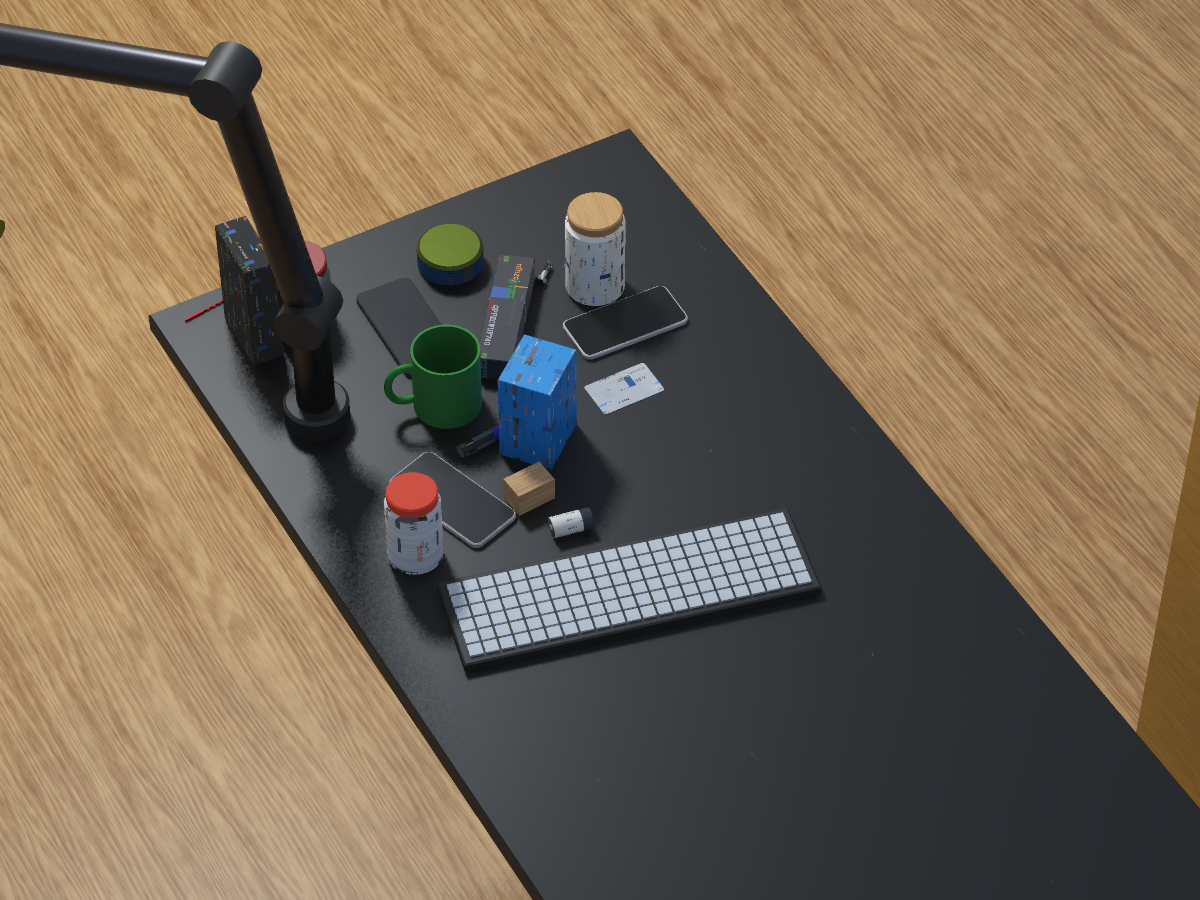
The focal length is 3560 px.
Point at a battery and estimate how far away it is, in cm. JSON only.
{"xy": [571, 522], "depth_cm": 424.1}
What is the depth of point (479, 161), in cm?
601.1
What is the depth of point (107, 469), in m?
5.54
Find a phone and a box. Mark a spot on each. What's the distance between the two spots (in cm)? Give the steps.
Phone: at (625, 322), depth ≈ 448.3 cm
Box: at (537, 401), depth ≈ 424.4 cm
Gap in the image plane ≈ 14.8 cm
Depth gap = 448.3 − 424.4 = 23.9 cm
Distance = √(gap in the image plane² + depth gap²) = √(14.8² + 23.9²) = 28.1 cm
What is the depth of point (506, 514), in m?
4.27
